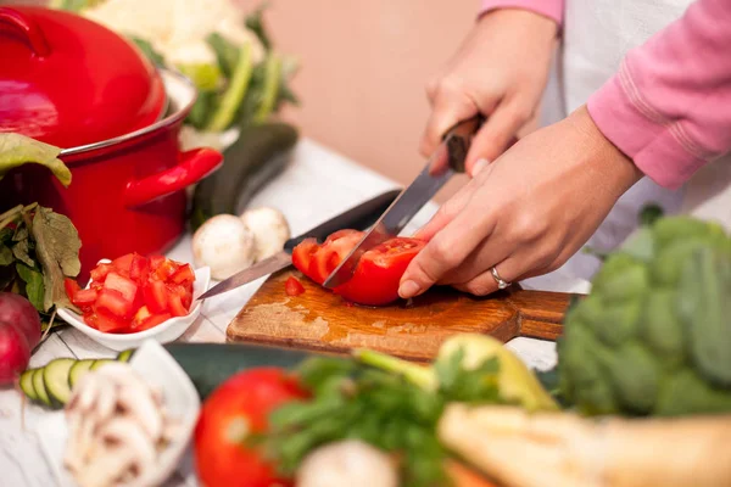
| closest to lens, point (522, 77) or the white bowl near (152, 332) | the white bowl near (152, 332) |
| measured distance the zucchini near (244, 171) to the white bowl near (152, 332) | 29 cm |
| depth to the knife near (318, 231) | 90 cm |
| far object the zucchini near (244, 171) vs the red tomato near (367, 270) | the zucchini |
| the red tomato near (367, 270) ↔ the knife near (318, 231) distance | 11 cm |
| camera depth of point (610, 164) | 77 cm |
